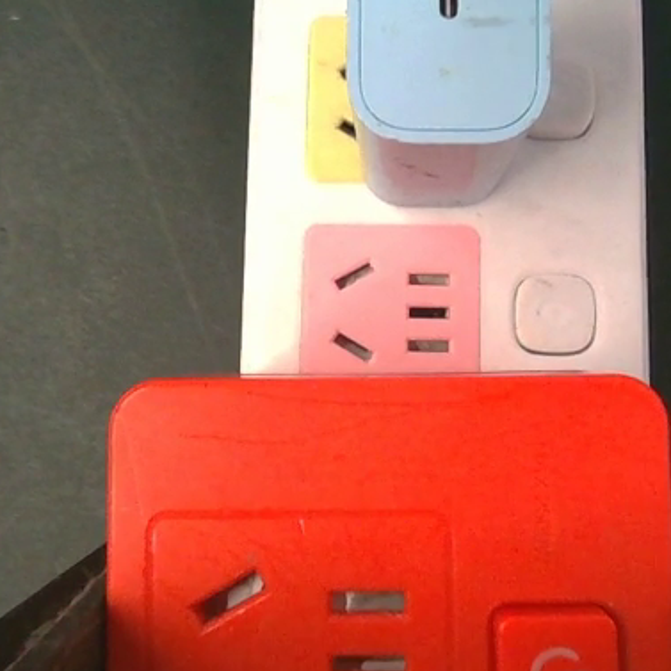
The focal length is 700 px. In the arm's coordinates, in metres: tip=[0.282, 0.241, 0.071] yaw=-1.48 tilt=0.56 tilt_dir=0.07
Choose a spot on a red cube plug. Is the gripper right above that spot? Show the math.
Red cube plug: at (394, 552)
Going straight down, the gripper lands at: (388, 565)
Offset right in the image: about 0.000 m
Offset up in the image: about 0.007 m
Image right, in the arm's axes = (cos(yaw), sin(yaw)) = (cos(-1.48), sin(-1.48)) = (0.091, -0.996)
Image up, in the arm's axes = (-sin(yaw), cos(yaw)) = (0.996, 0.091)
Move = offset right * image right + offset up * image up = 0.000 * (0.091, -0.996) + 0.007 * (0.996, 0.091) = (0.007, 0.001) m
Target = tip + move = (0.282, 0.241) + (0.007, 0.001) = (0.289, 0.242) m
Length of the move = sqrt(0.007^2 + 0.001^2) = 0.007 m
Lined up (within 0.02 m)? 0.007 < 0.02, so yes
